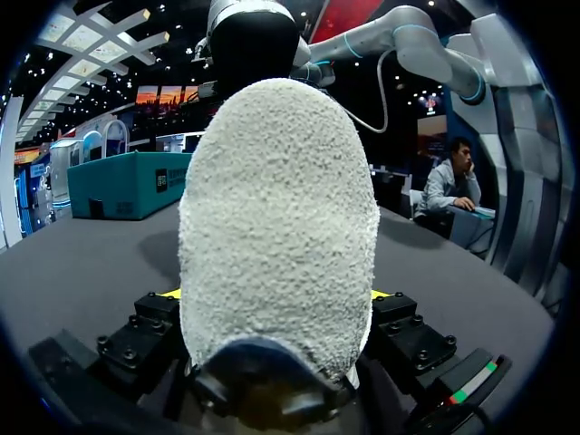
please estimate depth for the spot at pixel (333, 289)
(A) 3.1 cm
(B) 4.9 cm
B

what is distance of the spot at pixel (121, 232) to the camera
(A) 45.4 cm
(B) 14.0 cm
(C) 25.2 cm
C

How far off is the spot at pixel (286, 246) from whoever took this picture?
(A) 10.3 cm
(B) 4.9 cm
B

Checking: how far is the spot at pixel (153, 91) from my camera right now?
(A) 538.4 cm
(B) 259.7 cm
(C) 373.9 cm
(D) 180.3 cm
C

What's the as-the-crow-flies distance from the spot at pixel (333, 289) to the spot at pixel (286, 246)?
1.8 cm

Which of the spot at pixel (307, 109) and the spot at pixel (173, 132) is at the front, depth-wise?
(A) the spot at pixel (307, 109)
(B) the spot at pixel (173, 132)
A

